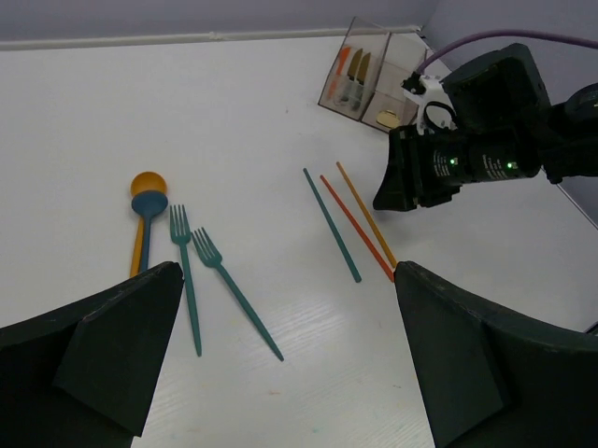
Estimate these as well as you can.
Operator: Depth estimate for the spot at x=283, y=275, please. Roughly is fine.
Robot: That's 444 millimetres.
Operator: Depth estimate for the teal spoon bowl at x=150, y=204, please. Roughly is fine.
Robot: That's 431 millimetres.
Operator: Depth estimate for the spot at x=482, y=198, please. Roughly is fine.
Robot: That's 620 millimetres.
Operator: Depth estimate for the spot at x=327, y=35, please. Roughly is fine.
Robot: That's 783 millimetres.
Operator: Depth estimate for the spot at x=263, y=334, please. Roughly is fine.
Robot: That's 398 millimetres.
Operator: Depth estimate for the spot at x=263, y=35, please. Roughly is fine.
Robot: That's 724 millimetres.
